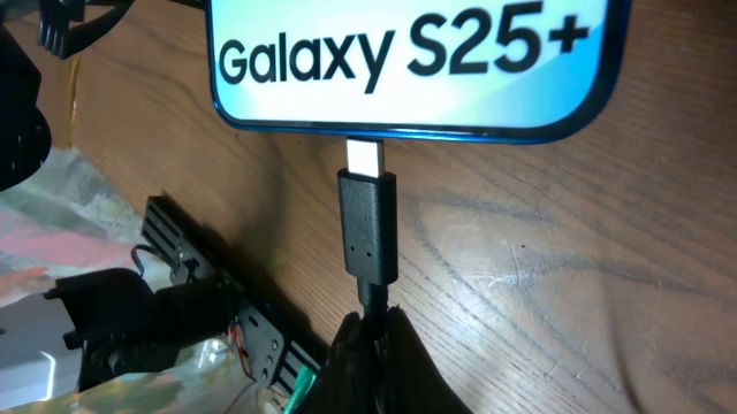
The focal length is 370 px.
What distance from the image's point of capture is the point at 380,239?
7.9cm

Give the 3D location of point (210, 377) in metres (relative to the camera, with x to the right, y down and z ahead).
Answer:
(-0.155, 0.172, 0.371)

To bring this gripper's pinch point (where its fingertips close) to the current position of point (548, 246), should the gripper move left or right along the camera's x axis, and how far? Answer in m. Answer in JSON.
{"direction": "right", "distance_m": 0.119}

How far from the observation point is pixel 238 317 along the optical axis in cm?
38.7

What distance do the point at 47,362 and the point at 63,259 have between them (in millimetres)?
672

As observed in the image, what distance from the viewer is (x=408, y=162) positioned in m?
0.296

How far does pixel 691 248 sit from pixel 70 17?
293 mm

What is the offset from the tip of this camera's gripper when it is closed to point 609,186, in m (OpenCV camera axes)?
(0.145, -0.046, 0.124)

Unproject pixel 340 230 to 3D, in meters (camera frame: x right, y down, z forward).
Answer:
(-0.022, 0.023, 0.340)

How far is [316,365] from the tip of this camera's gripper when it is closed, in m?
0.279

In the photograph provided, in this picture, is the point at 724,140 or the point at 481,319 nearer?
the point at 724,140

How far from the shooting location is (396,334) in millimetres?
79

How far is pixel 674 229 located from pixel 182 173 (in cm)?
50.0

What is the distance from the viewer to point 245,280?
0.409m

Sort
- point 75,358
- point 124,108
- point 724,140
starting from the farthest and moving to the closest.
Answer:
1. point 124,108
2. point 75,358
3. point 724,140

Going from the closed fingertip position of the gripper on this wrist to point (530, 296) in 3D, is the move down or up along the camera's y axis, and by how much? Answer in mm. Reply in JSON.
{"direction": "down", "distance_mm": 26}

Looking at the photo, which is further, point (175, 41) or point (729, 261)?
point (175, 41)

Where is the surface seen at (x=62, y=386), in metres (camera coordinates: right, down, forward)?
(-0.207, 0.125, 0.254)

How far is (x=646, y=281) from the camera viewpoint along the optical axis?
0.211 metres

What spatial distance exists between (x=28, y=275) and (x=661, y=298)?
0.992m

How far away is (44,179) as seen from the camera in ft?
2.558

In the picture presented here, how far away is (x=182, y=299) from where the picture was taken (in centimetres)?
35.7

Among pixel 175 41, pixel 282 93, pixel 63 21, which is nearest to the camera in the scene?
pixel 282 93

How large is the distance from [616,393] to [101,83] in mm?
779

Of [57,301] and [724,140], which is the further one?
[57,301]

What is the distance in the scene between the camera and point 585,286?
0.751 feet

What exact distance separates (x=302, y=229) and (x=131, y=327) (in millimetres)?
162
